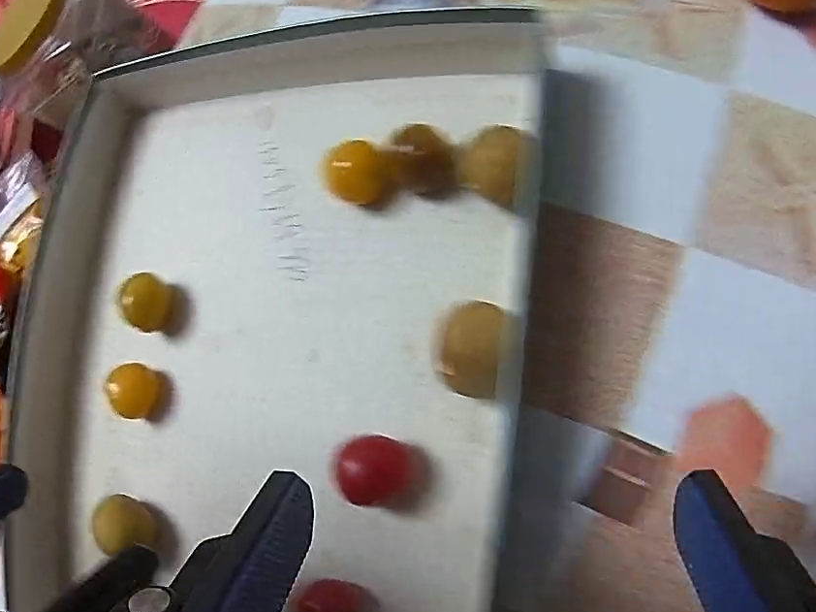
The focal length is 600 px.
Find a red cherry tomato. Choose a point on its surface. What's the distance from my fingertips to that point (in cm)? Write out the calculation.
Where the fingertips would meet: pixel (496, 491), depth ≈ 12.9 cm
Red cherry tomato: pixel (373, 467), depth ≈ 17.1 cm
Ahead = object depth - fingertip depth = 17.1 - 12.9 = 4.2 cm
Right of the fingertips ≈ -3.6 cm
Down from the fingertips ≈ 0.5 cm
Distance = sqrt(ahead^2 + right^2 + down^2) = sqrt(4.2^2 + (-3.6)^2 + 0.5^2) = 5.6 cm
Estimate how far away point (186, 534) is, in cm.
19.8
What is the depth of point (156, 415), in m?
0.21
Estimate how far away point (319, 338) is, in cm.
19.9
